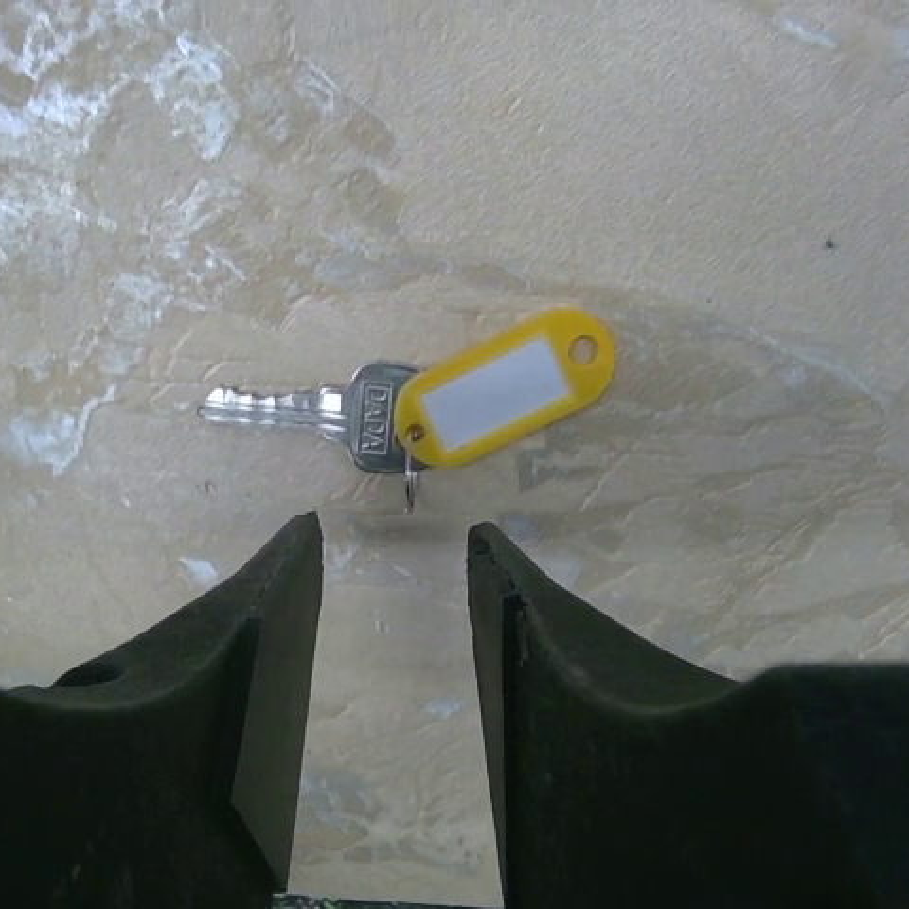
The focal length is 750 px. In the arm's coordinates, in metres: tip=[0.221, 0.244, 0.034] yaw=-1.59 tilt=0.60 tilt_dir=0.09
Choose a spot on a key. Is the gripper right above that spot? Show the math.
Key: pixel (355, 415)
Going straight down, the gripper lands at: (401, 504)
Error right in the image ≈ -0.010 m
Error up in the image ≈ 0.021 m
Image right, in the arm's axes = (cos(yaw), sin(yaw)) = (cos(-1.59), sin(-1.59)) = (-0.019, -1.000)
Image up, in the arm's axes = (-sin(yaw), cos(yaw)) = (1.000, -0.019)
Move = error right · image right + error up · image up = -0.010 · (-0.019, -1.000) + 0.021 · (1.000, -0.019) = (0.021, 0.010) m
Goal = tip + move = (0.221, 0.244) + (0.021, 0.010) = (0.242, 0.254) m
Distance to move = √(0.021² + 0.010²) = 0.023 m
Lined up (within 0.02 m)? 0.023 ≥ 0.02, so no
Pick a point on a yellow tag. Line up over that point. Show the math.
Yellow tag: pixel (548, 368)
Going straight down, the gripper lands at: (401, 504)
Error right in the image ≈ 0.031 m
Error up in the image ≈ 0.032 m
Image right, in the arm's axes = (cos(yaw), sin(yaw)) = (cos(-1.59), sin(-1.59)) = (-0.019, -1.000)
Image up, in the arm's axes = (-sin(yaw), cos(yaw)) = (1.000, -0.019)
Move = error right · image right + error up · image up = 0.031 · (-0.019, -1.000) + 0.032 · (1.000, -0.019) = (0.031, -0.032) m
Goal = tip + move = (0.221, 0.244) + (0.031, -0.032) = (0.252, 0.212) m
Distance to move = √(0.031² + (-0.032)²) = 0.045 m
Lined up already (within 0.02 m)? 0.045 ≥ 0.02, so no
